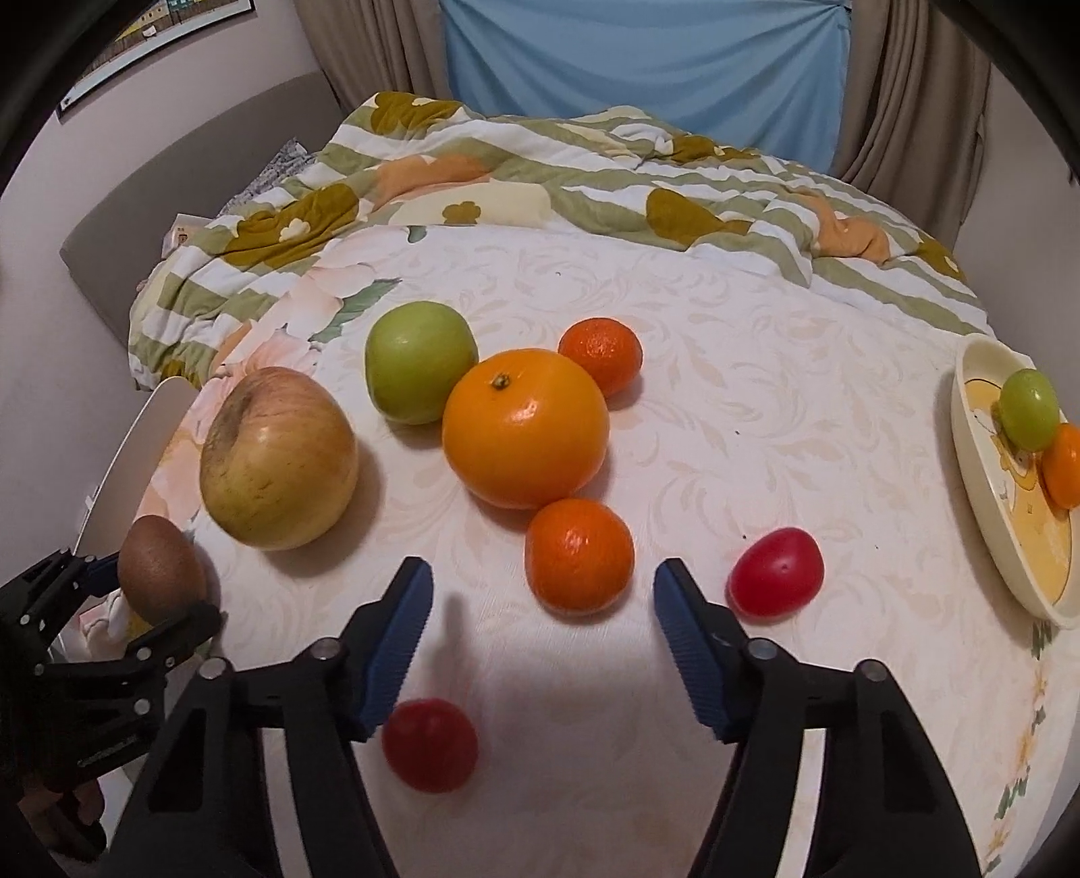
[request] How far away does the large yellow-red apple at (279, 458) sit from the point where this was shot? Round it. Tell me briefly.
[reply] About 5in.
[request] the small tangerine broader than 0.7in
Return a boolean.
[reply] True
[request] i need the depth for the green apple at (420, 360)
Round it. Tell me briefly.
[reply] It's 6in away.
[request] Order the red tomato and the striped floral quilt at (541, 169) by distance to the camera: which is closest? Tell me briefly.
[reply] Going with the red tomato.
